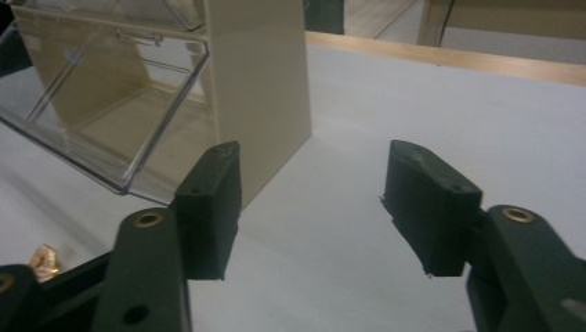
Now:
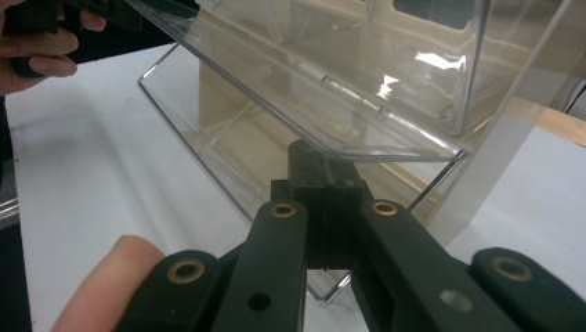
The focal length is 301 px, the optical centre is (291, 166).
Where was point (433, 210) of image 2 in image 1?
[213, 103]
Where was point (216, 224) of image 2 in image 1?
[84, 202]
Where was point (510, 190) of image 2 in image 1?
[344, 102]
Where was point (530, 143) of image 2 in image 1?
[361, 66]
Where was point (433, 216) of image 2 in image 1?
[217, 108]
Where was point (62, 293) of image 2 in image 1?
out of view
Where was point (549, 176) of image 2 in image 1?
[374, 85]
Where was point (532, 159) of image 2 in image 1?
[362, 77]
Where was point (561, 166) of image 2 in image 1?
[384, 76]
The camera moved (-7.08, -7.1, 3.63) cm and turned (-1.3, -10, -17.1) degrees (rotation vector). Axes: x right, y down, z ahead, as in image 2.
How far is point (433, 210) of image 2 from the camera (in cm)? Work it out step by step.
In image 1: (213, 103)
Lens distortion: small
Without the rotation = (213, 103) rotated by (1.3, 10, 17.1) degrees = (288, 85)
Disparity in x = 288 - 433 = -145 px
Pixels from centre = 288 - 291 = -3 px
Depth = (focal length · move right - pixels from centre · move ahead) / disparity = (301 · (-7.08) - (-3) · 3.63) / (-145) = (-2131.08 - (-10.89)) / (-145) = -2120.19 / (-145) = 14.6 cm
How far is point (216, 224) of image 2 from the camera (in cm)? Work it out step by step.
In image 1: (84, 202)
Lens distortion: small
Without the rotation = (84, 202) rotated by (1.3, 10, 17.1) degrees = (153, 143)
Disparity in y = 143 - 224 = -81 px
Pixels from centre = 143 - 166 = -23 px
Depth = (focal length · move down - pixels from centre · move ahead) / disparity = (301 · (-7.1) - (-23) · 3.63) / (-81) = (-2137.1 - (-83.49)) / (-81) = -2053.61 / (-81) = 25.4 cm
